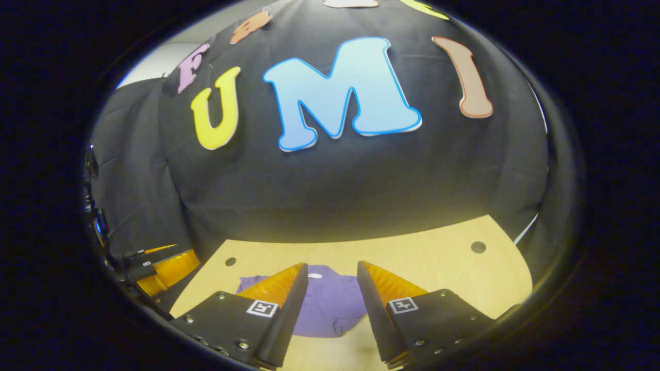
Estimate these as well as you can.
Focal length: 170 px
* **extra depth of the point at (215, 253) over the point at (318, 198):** 85 mm
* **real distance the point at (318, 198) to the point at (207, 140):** 439 mm
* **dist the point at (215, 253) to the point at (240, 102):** 681 mm
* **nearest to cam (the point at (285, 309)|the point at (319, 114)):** the point at (285, 309)
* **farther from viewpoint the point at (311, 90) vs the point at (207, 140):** the point at (207, 140)
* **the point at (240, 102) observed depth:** 380 mm
